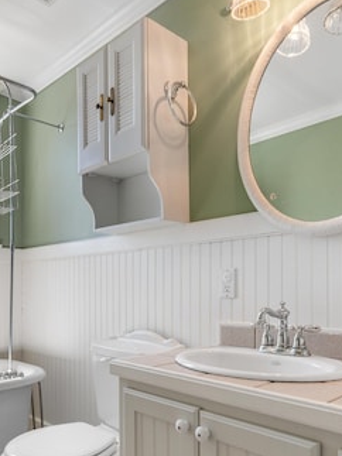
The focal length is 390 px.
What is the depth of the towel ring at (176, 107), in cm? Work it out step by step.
Endpoints: (167, 81), (190, 126)
True span ~ 22.5 cm
Span in the image = sqrt((190 - 167)**2 + (126 - 81)**2) = 51 px
Distance from the camera = focal length * true span / span in the image = 390 * 22.5 / 51 = 172.1 cm
